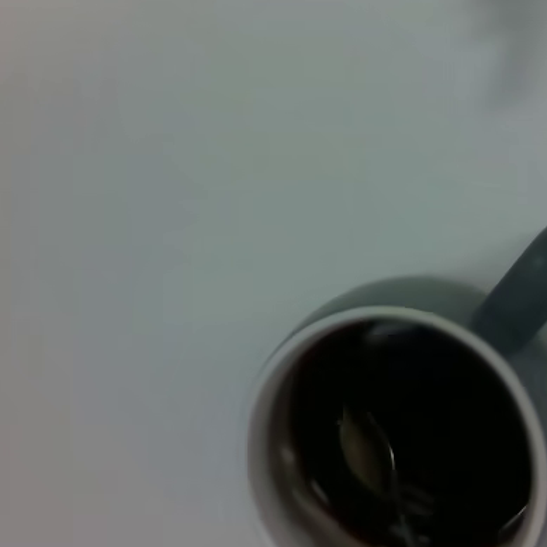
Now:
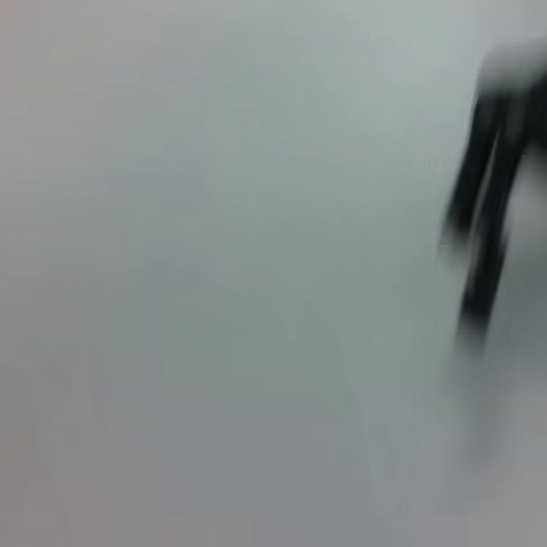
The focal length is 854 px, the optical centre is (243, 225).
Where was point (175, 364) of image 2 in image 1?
[187, 75]
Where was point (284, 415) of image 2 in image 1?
[311, 109]
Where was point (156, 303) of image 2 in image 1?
[155, 10]
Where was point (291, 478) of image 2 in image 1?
[327, 171]
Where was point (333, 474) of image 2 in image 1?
[370, 160]
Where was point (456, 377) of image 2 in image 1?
[494, 36]
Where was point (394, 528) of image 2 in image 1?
[438, 202]
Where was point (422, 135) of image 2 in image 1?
out of view
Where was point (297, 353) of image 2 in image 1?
[316, 40]
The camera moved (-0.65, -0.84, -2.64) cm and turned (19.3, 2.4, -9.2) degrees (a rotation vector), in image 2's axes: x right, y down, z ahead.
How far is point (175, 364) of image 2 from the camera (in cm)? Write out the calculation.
Match in image 1: (187, 75)
Lens distortion: small
Corrected for the turn = (187, 75) rotated by (-19.3, -2.4, 9.2) degrees = (153, 354)
Shift in x = 153 - 175 = -22 px
Pixels from centre = 153 - 243 = -90 px
Depth = (focal length * move right - pixels from centre * move ahead) / shift = (854 * (-0.65) - (-90) * (-2.64)) / (-22) = (-555.1 - 237.6) / (-22) = -792.7 / (-22) = 36.0 cm
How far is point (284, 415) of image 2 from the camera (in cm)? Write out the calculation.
Match in image 1: (311, 109)
Lens distortion: small
Corrected for the turn = (311, 109) rotated by (-19.3, -2.4, 9.2) degrees = (270, 408)
Shift in x = 270 - 284 = -14 px
Pixels from centre = 270 - 243 = 27 px
Depth = (focal length * move right - pixels from centre * move ahead) / shift = (854 * (-0.65) - 27 * (-2.64)) / (-14) = (-555.1 - (-71.28)) / (-14) = -483.82 / (-14) = 34.6 cm
